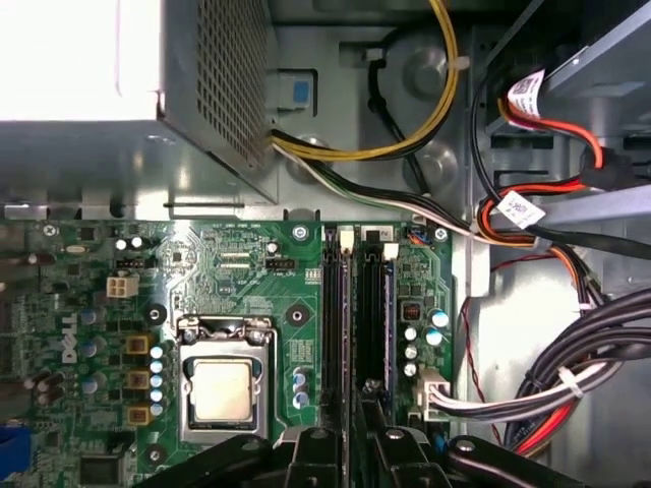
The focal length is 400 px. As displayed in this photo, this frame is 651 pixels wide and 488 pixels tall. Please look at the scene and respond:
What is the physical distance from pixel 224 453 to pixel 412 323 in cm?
12.7

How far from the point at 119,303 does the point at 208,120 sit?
0.501ft

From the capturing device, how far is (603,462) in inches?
8.93

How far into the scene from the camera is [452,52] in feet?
0.514

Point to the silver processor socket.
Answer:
[222,387]

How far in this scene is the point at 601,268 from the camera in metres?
0.167

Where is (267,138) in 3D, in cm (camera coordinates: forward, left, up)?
(18.4, 2.6, 5.1)

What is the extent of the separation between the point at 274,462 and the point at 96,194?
0.458 ft

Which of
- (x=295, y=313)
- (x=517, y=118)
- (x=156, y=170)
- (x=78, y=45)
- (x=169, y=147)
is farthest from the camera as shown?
(x=295, y=313)

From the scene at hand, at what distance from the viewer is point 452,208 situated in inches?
8.49

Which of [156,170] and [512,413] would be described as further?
[512,413]

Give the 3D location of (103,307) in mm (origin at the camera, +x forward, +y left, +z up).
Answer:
(211, 116, -31)

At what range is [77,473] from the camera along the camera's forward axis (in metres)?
0.212

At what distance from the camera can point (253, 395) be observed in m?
0.206

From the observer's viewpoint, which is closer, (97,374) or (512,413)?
(512,413)

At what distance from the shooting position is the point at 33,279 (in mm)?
212

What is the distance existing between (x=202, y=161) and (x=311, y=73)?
0.140m

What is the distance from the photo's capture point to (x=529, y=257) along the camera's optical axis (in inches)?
8.67
